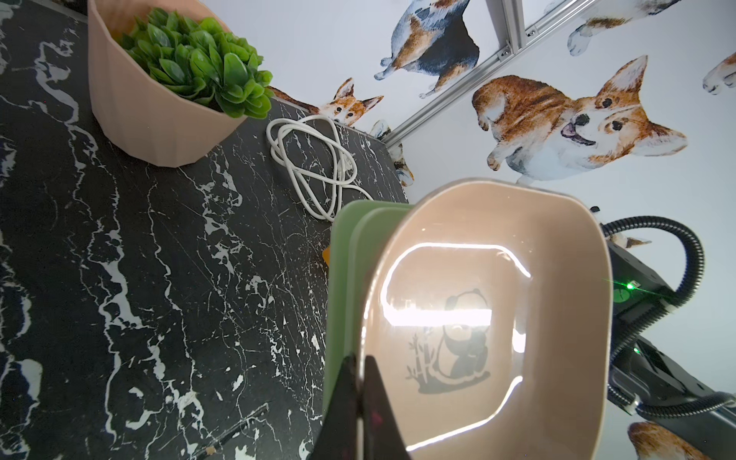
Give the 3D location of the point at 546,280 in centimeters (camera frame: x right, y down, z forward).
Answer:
(10.7, 3.0, 14.8)

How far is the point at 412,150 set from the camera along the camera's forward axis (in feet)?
2.808

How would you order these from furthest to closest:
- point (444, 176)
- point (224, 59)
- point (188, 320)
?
point (444, 176)
point (188, 320)
point (224, 59)

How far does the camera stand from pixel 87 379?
0.198 m

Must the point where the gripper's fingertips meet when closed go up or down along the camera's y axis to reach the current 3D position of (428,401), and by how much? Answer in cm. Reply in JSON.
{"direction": "down", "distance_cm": 4.0}

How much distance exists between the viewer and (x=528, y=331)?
15.1cm

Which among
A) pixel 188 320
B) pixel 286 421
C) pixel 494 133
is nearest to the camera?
pixel 188 320

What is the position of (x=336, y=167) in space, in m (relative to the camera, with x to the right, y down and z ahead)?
(-0.051, -0.115, 0.555)

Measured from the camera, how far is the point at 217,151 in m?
0.361

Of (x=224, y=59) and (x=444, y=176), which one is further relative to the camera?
(x=444, y=176)

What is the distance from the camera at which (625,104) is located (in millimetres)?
580

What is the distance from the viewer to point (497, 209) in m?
0.130

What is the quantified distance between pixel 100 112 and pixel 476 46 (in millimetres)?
748

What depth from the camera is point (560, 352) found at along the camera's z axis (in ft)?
0.457

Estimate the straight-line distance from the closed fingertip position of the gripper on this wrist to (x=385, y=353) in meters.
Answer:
0.034

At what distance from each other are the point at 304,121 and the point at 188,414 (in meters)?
0.474

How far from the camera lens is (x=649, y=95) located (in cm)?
55.9

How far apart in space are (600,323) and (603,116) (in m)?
0.707

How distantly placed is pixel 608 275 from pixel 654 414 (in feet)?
0.836

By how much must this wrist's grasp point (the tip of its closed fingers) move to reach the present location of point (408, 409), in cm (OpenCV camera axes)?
(2.5, 4.0, 3.9)

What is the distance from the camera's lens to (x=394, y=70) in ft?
2.017

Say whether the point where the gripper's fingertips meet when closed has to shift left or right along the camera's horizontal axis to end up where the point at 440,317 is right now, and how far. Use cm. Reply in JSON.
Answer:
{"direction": "right", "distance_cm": 4.5}

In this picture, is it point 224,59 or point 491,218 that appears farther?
point 224,59

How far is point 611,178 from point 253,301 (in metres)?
0.787

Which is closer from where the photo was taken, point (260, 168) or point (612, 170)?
point (260, 168)

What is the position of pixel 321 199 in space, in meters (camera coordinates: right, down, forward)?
(-0.075, -0.045, 0.494)

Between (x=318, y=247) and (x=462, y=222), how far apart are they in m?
0.332
